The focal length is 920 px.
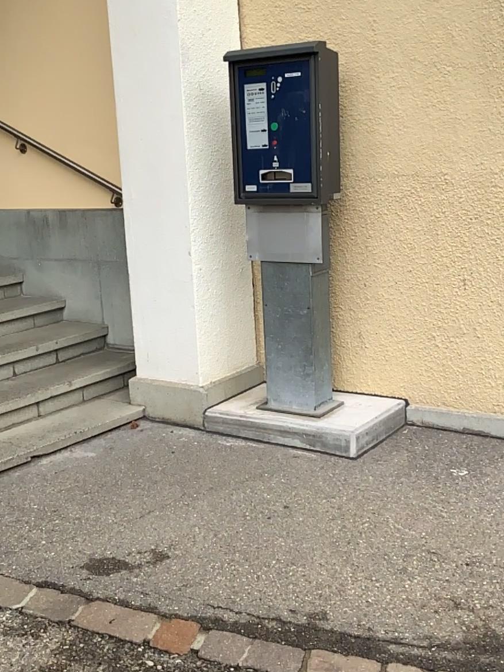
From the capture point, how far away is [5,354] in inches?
190

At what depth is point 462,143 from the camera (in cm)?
407

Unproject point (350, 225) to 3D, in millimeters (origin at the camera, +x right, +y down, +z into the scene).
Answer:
(475, -535, 4448)

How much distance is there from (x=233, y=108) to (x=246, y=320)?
3.71ft

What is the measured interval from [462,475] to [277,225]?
135 cm

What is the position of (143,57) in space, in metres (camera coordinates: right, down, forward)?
(-0.51, -1.29, 4.23)

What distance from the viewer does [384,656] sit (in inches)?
103

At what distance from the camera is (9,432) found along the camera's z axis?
4195 mm

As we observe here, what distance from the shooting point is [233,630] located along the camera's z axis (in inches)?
109

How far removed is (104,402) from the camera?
464 cm

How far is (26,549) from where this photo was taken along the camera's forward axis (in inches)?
129

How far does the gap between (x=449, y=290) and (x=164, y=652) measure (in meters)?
2.26

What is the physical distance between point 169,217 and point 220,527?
1.60m

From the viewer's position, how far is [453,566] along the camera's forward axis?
3.08m

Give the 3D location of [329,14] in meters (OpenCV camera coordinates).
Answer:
(0.36, -1.49, 4.25)

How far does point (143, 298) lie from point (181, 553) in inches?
63.3

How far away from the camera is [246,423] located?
4417 mm
